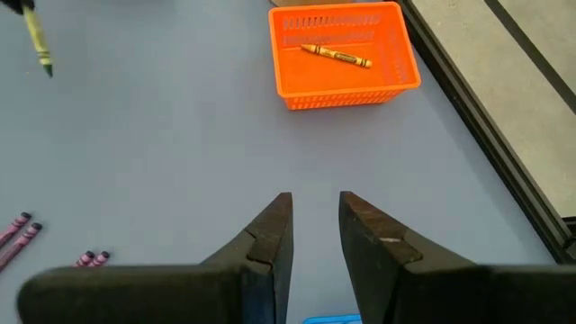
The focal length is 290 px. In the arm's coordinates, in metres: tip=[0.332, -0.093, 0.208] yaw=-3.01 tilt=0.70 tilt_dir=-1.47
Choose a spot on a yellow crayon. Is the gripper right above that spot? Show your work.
Yellow crayon: pixel (315, 49)
Spot straight below the gripper: (292, 245)
Gap right in the image ≈ 0.029 m
Gap up in the image ≈ 0.237 m
Image right, in the arm's axes = (cos(yaw), sin(yaw)) = (cos(-3.01), sin(-3.01)) = (-0.991, -0.131)
Image up, in the arm's axes = (-sin(yaw), cos(yaw)) = (0.131, -0.991)
Move = gap right · image right + gap up · image up = 0.029 · (-0.991, -0.131) + 0.237 · (0.131, -0.991) = (0.002, -0.239) m
Target = tip + move = (0.332, -0.093) + (0.002, -0.239) = (0.334, -0.332) m
Distance to move = √(0.002² + (-0.239)²) = 0.239 m
Lined up (within 0.02 m)? 0.239 ≥ 0.02, so no
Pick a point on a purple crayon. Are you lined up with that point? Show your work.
Purple crayon: pixel (32, 229)
Spot straight below the gripper: (292, 245)
Gap right in the image ≈ -0.266 m
Gap up in the image ≈ 0.013 m
Image right, in the arm's axes = (cos(yaw), sin(yaw)) = (cos(-3.01), sin(-3.01)) = (-0.991, -0.131)
Image up, in the arm's axes = (-sin(yaw), cos(yaw)) = (0.131, -0.991)
Move = gap right · image right + gap up · image up = -0.266 · (-0.991, -0.131) + 0.013 · (0.131, -0.991) = (0.265, 0.022) m
Target = tip + move = (0.332, -0.093) + (0.265, 0.022) = (0.597, -0.071) m
Distance to move = √(0.265² + 0.022²) = 0.266 m
Lined up (within 0.02 m)? 0.266 ≥ 0.02, so no
